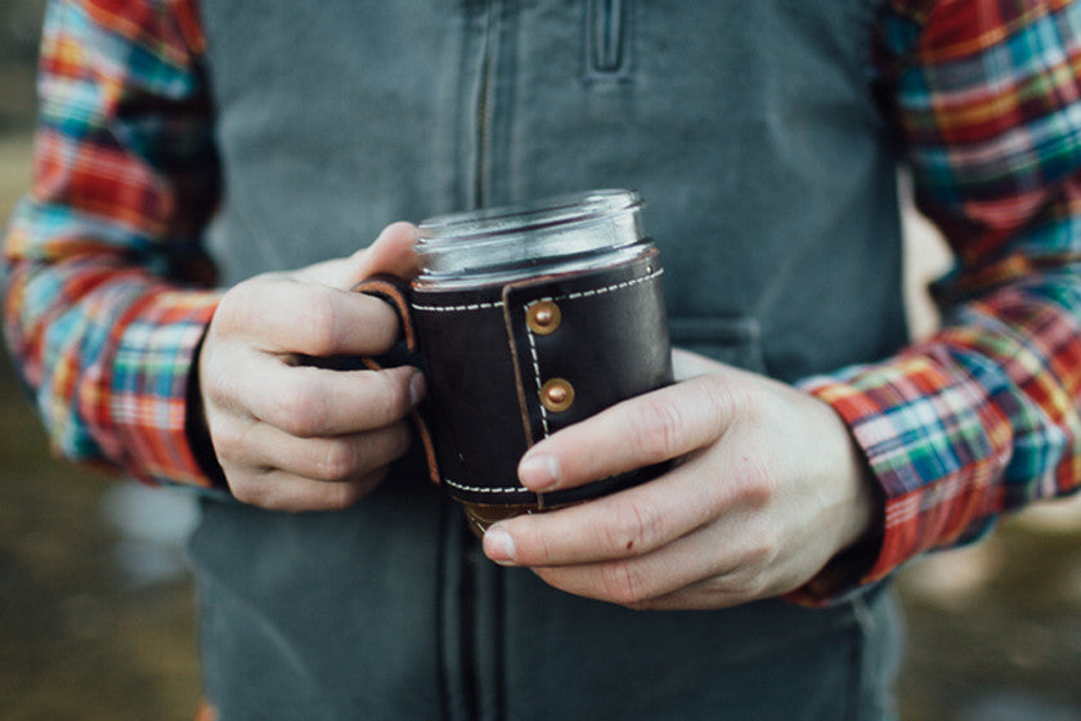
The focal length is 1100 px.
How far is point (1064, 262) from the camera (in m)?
0.486
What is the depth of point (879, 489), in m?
0.428
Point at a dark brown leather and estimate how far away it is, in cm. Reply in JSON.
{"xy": [520, 366], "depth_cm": 34.8}
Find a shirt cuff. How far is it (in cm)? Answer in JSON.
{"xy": [914, 457], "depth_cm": 42.7}
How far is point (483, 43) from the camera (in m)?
0.456
